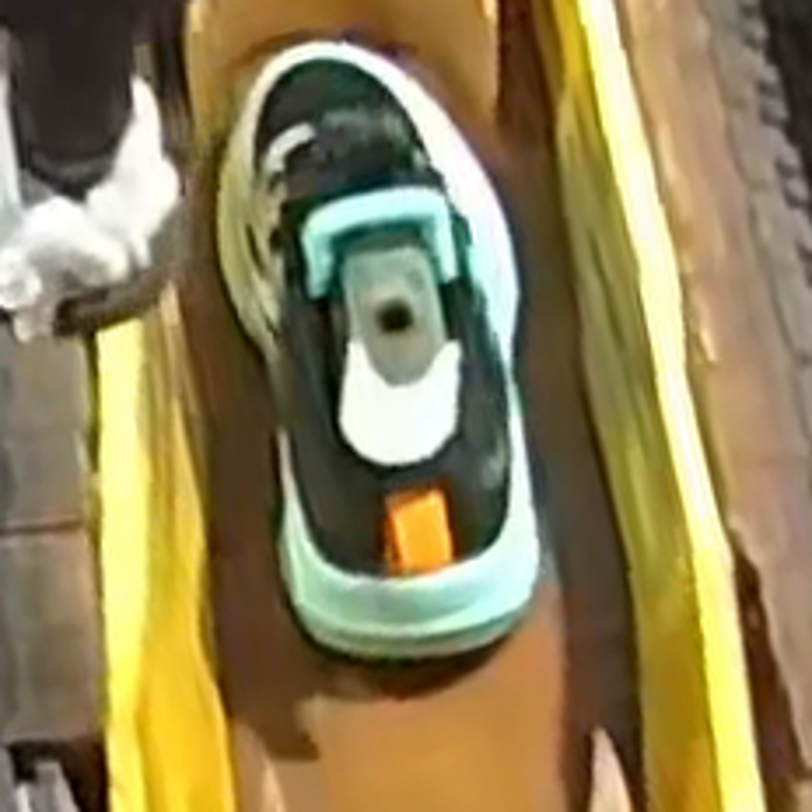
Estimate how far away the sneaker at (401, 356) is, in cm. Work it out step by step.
Opposite edges: (322, 40), (450, 665)
Actual size parallel to the image plane ≈ 18.1 cm
Size in pixels = √((450 - 322)² + (665 - 40)²) = 638 px
Focal length ≈ 2360 px
Distance from the camera = focal length · actual size / size in pixels = 2360 · 18.1 / 638 = 67.0 cm
